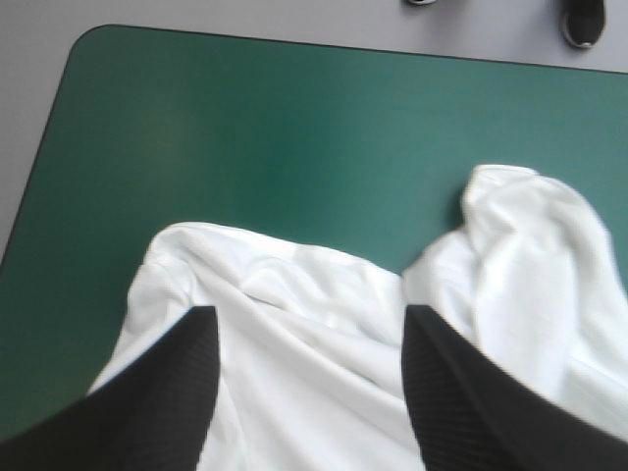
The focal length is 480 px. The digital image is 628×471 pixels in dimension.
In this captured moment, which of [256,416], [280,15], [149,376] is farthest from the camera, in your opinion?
[280,15]

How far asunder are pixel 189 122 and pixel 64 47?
13.3cm

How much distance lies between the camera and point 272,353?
31.9 cm

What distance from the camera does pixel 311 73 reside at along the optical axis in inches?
15.60

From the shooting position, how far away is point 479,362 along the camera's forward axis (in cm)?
8.9

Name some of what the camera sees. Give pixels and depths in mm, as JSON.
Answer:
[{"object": "T-shirt", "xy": [324, 334], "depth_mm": 321}]

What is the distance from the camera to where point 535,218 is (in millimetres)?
346

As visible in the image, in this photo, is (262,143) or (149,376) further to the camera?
(262,143)

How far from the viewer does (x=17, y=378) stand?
0.33 metres

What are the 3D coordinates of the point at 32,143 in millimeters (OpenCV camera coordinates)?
(-218, -53, 385)

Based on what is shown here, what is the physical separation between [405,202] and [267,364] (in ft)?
0.50

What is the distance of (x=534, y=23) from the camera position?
0.42m

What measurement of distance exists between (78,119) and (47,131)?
25mm

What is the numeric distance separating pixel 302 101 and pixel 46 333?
0.827ft

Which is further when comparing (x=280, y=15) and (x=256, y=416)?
(x=280, y=15)

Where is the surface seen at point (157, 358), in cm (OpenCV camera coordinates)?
(-2.8, 2.7, 8.9)

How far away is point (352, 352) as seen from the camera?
1.040 feet

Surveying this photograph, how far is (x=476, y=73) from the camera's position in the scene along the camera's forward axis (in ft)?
1.29
